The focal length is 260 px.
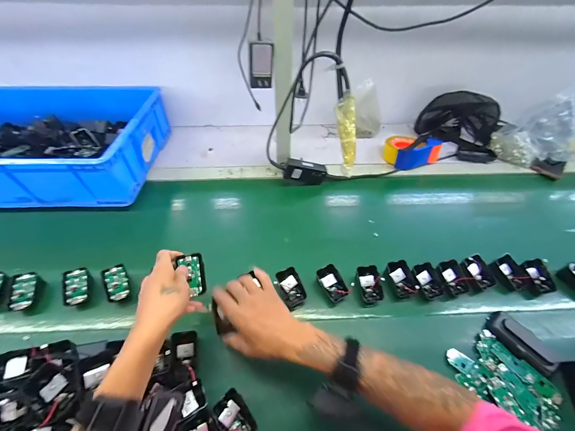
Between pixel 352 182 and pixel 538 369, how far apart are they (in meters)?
0.59

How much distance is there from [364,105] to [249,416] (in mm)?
849

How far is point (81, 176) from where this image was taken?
0.58 metres

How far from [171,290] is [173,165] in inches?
21.30

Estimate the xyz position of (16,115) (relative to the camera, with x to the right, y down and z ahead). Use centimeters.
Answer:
(-89.2, -32.9, 84.7)

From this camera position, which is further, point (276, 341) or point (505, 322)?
point (505, 322)

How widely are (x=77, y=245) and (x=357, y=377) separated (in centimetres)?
87.4

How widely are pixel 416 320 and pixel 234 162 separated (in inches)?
24.50

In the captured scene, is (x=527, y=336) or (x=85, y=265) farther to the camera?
(x=85, y=265)

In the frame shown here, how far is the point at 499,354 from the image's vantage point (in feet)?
1.46

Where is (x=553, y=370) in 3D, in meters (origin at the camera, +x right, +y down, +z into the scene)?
(0.436, 0.255, 0.423)

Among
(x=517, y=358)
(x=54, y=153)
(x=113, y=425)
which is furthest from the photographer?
(x=54, y=153)

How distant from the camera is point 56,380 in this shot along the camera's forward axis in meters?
0.36

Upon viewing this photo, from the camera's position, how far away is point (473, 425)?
10.82 inches

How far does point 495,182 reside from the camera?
37.02 inches

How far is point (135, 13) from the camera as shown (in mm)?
885

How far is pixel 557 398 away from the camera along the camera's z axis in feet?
1.34

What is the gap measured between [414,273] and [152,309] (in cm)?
46.7

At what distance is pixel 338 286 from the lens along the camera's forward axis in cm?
51.6

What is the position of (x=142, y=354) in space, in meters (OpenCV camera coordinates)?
(-0.158, 0.151, 0.280)

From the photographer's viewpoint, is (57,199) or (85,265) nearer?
(57,199)

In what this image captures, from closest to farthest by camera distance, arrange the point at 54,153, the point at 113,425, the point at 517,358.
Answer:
1. the point at 113,425
2. the point at 517,358
3. the point at 54,153

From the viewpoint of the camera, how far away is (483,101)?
78.4 cm
